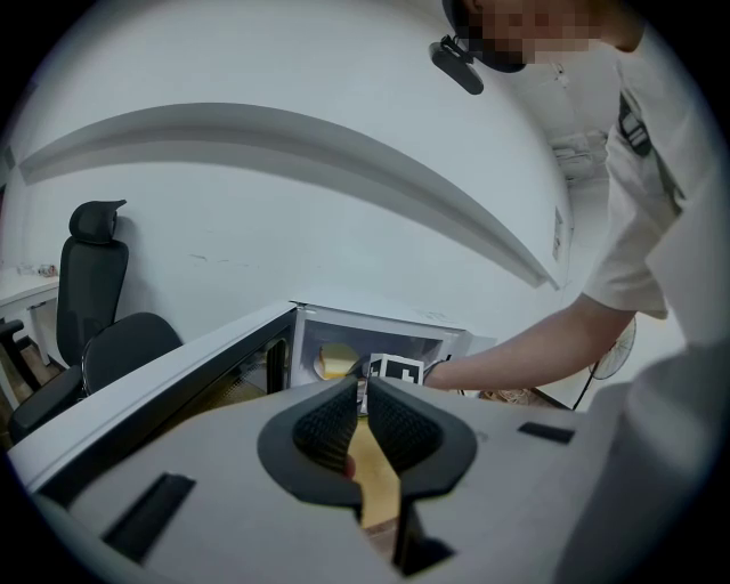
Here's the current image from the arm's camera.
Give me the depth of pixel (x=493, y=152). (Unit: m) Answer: Pixel (x=493, y=152) sits about 0.662 metres away.
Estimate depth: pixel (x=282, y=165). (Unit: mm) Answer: That's 509 millimetres.
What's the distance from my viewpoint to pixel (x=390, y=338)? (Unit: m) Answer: Roughly 0.576 metres.
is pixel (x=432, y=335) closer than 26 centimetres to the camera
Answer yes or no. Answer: no
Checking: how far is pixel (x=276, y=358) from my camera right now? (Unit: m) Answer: Around 0.243 metres.
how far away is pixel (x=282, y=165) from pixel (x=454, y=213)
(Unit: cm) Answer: My estimate is 84.6 centimetres.
